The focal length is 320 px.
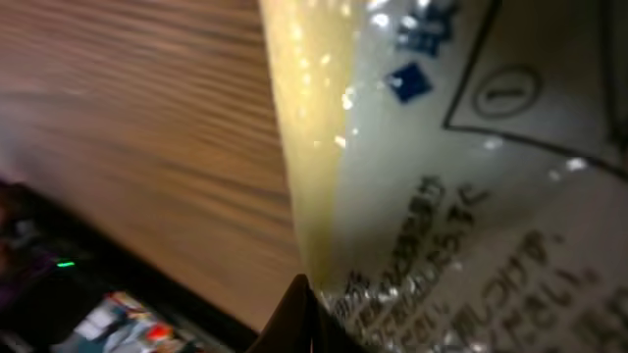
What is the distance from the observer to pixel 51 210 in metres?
0.309

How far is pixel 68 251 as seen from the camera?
0.953 ft

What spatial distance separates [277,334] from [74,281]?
318 millimetres

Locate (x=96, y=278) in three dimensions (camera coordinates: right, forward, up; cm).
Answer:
(-19.9, 29.2, -9.6)

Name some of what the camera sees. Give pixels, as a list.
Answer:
- pouch (443, 196)

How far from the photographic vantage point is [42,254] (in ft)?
0.941

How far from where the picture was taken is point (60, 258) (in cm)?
28.9

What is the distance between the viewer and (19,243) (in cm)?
29.0

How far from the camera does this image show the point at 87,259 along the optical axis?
0.947 feet

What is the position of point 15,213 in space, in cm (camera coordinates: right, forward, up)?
(-28.6, 30.4, -3.7)

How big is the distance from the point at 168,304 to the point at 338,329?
0.251m

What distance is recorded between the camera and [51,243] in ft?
0.965

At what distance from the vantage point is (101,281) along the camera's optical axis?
0.955 feet
